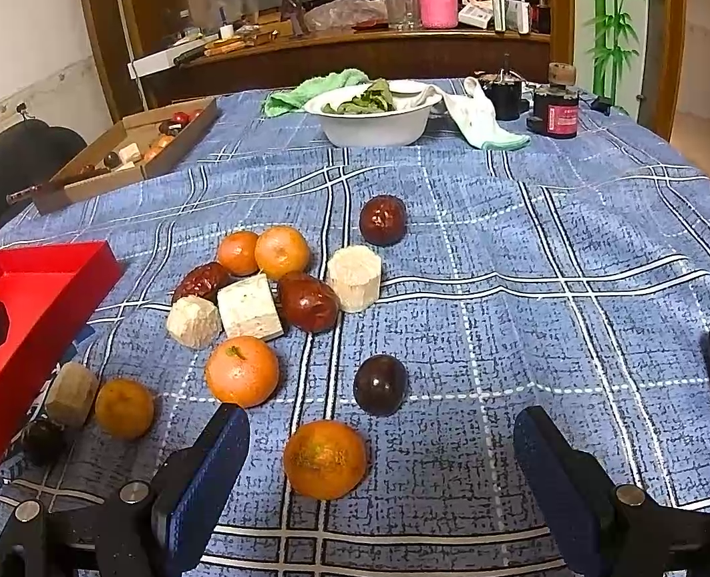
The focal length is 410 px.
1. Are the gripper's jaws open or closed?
They are open
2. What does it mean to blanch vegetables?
Boil briefly, then cool in ice water
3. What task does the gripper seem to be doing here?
It seems to be picking up or sorting fruit and pale chunks of food on a table.
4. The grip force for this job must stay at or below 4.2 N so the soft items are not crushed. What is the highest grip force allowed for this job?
4.2 N
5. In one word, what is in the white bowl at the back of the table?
Leaves
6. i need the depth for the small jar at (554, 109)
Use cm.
Roughly 40.7 centimetres.
